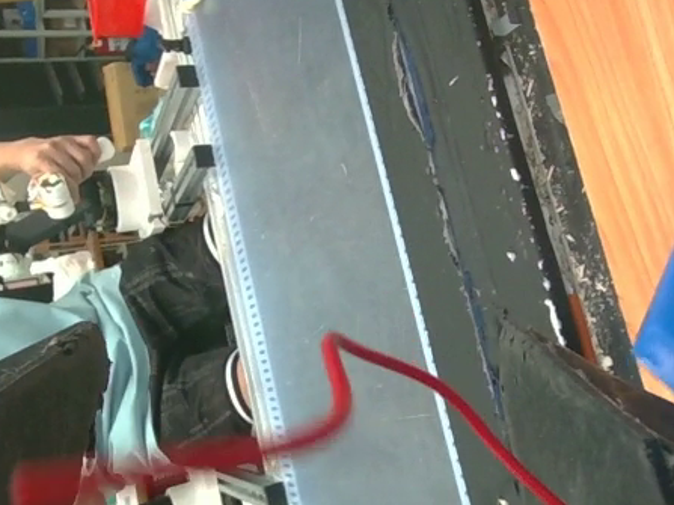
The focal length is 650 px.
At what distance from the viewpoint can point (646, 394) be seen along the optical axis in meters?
0.100

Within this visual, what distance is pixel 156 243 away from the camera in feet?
3.426

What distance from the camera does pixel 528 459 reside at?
0.408 feet

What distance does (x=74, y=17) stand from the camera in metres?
4.882

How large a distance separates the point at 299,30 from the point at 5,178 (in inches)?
26.59

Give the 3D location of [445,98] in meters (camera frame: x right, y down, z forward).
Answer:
(0.064, -0.090, 0.384)

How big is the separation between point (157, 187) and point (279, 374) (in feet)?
1.559

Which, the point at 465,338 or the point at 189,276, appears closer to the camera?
the point at 465,338

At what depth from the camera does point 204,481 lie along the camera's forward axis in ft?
3.215

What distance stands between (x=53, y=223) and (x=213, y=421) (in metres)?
0.415

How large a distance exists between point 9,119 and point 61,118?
38.0 cm

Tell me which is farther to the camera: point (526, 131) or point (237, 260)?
point (237, 260)

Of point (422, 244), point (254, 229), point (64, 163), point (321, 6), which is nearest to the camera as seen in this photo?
point (422, 244)

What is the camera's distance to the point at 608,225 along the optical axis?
29.2 cm

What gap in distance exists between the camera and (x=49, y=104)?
5004 millimetres

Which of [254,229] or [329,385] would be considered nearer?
[329,385]

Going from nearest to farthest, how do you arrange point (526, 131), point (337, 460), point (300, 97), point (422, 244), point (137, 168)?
point (526, 131), point (422, 244), point (300, 97), point (337, 460), point (137, 168)

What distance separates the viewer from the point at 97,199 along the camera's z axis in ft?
3.525

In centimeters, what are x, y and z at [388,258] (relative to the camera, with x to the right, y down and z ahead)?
(3.7, 0.5, 46.7)

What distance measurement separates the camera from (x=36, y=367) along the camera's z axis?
0.371 ft

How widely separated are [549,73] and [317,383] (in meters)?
0.382

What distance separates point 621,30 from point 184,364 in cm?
90.6

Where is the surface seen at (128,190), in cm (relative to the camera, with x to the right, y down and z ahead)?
(-34.2, -10.1, 105.6)
